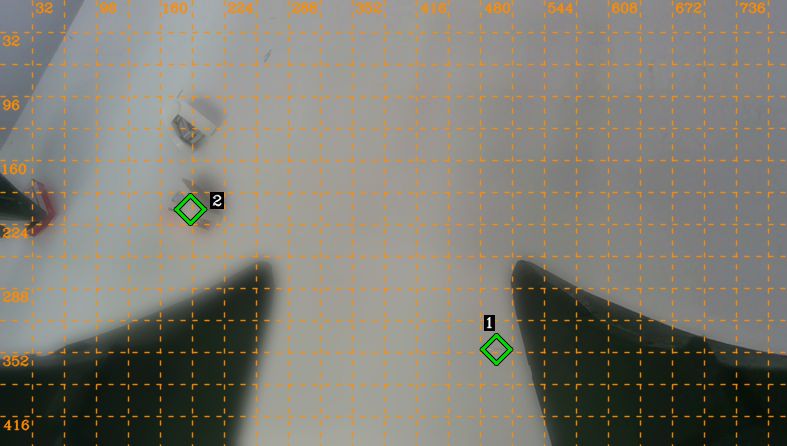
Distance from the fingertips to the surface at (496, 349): 159 mm.
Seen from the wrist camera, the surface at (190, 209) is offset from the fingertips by 197 mm to the left.
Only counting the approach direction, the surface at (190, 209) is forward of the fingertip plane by 173 mm.
